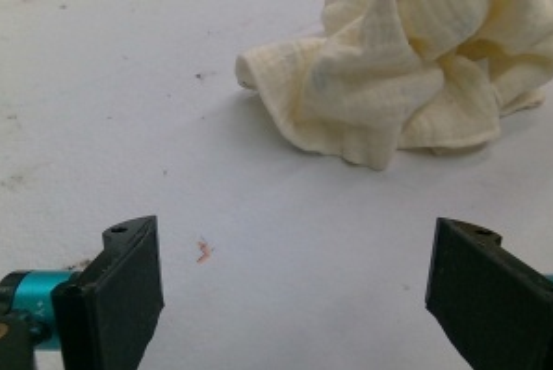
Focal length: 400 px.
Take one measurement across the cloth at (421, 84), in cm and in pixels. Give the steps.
True size ≈ 16.9 cm
Endpoints: (242, 84), (542, 84)
Apparent size = 542 - 242 = 300 px
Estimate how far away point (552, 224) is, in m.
0.19
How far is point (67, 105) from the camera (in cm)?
24.3
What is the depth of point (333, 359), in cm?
15.1
